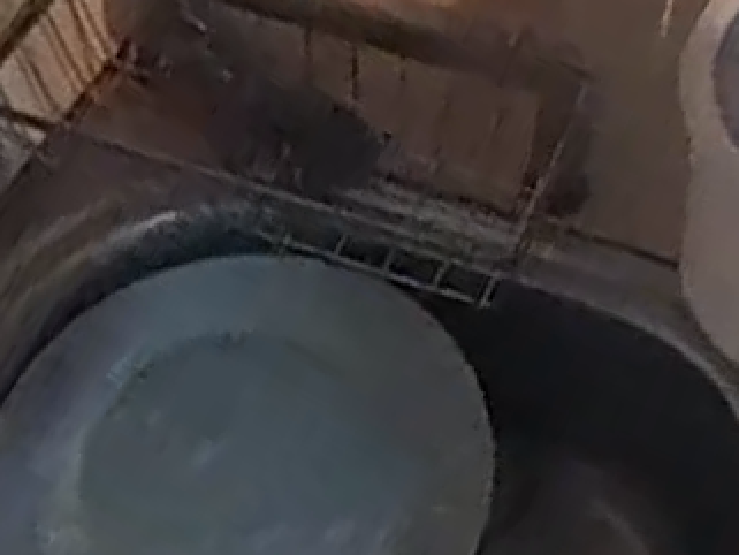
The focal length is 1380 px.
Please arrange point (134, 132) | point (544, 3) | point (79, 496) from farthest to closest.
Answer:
point (544, 3) → point (134, 132) → point (79, 496)

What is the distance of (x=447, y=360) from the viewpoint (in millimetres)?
664

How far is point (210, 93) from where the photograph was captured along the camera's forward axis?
0.663m

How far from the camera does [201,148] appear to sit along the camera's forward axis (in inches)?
26.60

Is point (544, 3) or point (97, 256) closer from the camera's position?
point (97, 256)

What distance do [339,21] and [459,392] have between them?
182mm

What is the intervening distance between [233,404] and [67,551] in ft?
0.326

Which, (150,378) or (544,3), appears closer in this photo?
(150,378)

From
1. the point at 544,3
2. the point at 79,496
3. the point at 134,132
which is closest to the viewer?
the point at 79,496

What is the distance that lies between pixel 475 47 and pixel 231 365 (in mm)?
189

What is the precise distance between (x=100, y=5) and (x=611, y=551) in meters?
0.371

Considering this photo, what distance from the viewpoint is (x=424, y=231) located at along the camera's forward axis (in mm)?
660

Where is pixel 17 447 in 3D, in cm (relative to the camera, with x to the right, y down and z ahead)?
(-16.0, 7.8, 64.7)

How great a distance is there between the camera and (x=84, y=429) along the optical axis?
0.644m

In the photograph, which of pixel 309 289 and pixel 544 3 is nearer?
pixel 309 289

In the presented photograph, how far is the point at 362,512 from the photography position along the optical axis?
24.59 inches

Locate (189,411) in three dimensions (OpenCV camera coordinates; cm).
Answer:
(-8.3, 6.2, 65.2)

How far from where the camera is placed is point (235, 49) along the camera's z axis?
2.130 feet

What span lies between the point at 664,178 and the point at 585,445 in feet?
0.669

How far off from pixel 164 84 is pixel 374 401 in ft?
0.601

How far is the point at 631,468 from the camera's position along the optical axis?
0.675 metres

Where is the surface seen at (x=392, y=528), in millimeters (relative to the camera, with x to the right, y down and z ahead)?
(11, 112, 617)

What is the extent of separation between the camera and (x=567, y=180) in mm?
656
